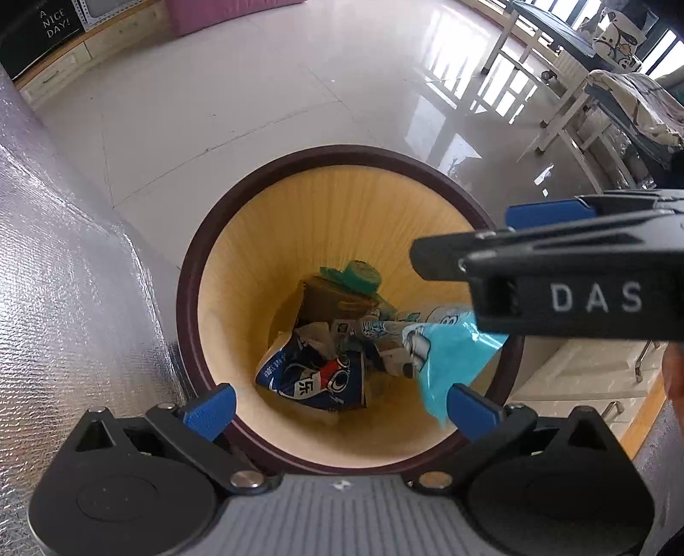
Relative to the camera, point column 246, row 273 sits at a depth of 27.3 centimetres.
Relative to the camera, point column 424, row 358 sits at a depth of 21.3 centimetres.
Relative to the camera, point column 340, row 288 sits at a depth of 37.4 centimetres.
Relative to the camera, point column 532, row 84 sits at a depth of 110.2 centimetres.
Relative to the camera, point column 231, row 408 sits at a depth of 12.8 centimetres.
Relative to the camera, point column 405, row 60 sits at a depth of 100.8 centimetres.
